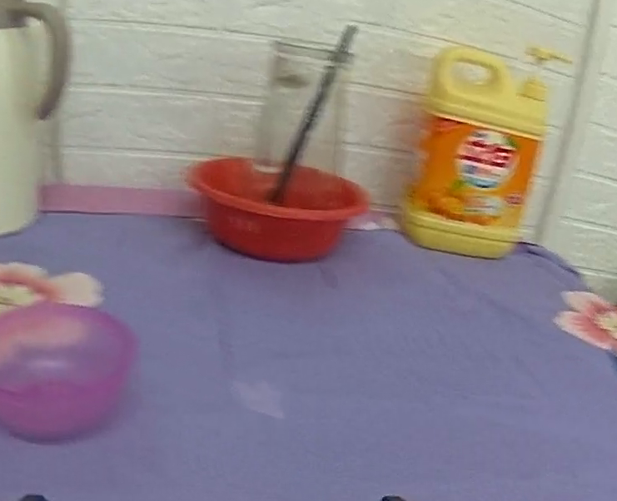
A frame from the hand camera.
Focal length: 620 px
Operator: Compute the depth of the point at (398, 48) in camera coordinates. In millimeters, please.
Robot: 721 mm
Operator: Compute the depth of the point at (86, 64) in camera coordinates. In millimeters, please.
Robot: 641 mm
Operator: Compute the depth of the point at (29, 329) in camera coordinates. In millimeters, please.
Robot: 358 mm
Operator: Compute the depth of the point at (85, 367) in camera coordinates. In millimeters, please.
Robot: 367 mm
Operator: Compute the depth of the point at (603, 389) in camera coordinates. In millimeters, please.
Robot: 482 mm
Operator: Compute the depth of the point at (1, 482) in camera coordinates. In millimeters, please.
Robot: 275 mm
